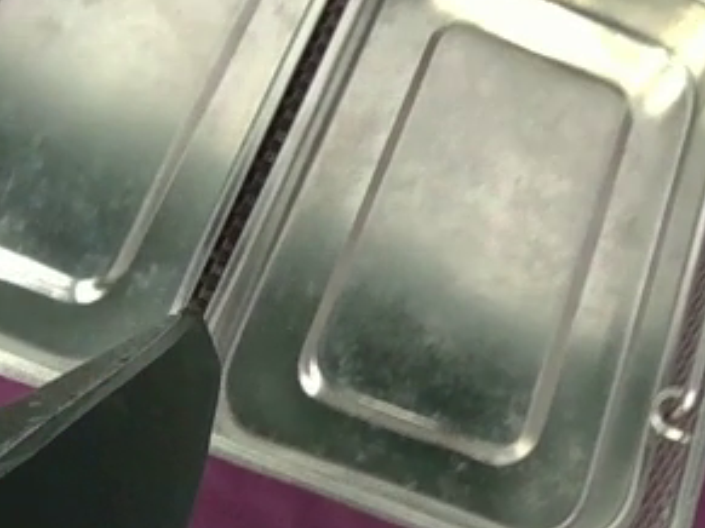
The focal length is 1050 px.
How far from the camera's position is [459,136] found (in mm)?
432

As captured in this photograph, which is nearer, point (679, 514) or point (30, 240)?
point (679, 514)

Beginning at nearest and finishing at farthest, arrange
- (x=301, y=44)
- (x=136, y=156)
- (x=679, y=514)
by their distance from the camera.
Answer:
(x=679, y=514), (x=301, y=44), (x=136, y=156)

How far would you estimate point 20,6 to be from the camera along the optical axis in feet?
1.413

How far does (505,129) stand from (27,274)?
0.192 meters

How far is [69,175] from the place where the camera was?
413 millimetres

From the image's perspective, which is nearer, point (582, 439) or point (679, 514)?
point (679, 514)

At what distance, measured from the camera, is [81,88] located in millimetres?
423

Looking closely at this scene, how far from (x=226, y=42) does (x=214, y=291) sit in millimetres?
117

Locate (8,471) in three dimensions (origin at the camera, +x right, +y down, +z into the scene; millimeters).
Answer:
(-29, 18, 97)

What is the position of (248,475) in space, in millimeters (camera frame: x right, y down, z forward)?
(-36, 76, 391)

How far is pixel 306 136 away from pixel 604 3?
14.4cm

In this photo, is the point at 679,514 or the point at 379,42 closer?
the point at 679,514

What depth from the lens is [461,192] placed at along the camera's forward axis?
42.5 cm

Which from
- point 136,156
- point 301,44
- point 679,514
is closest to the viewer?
point 679,514

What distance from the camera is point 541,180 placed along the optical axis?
430 millimetres

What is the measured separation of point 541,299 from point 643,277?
0.045 meters

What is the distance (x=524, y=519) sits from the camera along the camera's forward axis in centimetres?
38.3

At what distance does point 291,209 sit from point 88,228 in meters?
0.075

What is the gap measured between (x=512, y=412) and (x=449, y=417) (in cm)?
2.5

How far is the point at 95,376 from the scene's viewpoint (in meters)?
0.121

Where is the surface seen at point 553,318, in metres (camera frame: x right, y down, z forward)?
(0.081, 0.022, 0.413)

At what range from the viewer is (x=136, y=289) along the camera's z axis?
400mm
